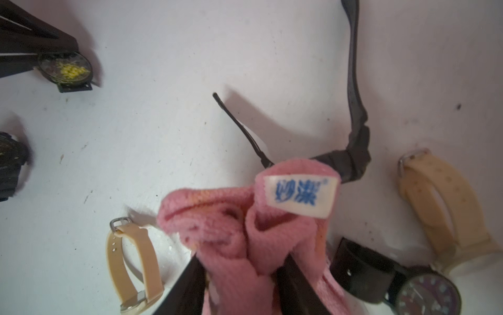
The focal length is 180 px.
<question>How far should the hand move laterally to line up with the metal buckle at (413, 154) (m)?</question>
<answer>0.107 m to the right</answer>
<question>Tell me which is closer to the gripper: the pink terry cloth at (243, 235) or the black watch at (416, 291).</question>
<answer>the pink terry cloth</answer>
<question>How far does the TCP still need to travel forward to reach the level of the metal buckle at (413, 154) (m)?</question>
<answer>0.039 m</answer>
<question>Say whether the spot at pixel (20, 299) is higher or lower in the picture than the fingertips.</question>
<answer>lower</answer>
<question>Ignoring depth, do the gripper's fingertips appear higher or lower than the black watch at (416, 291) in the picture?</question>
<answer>higher</answer>
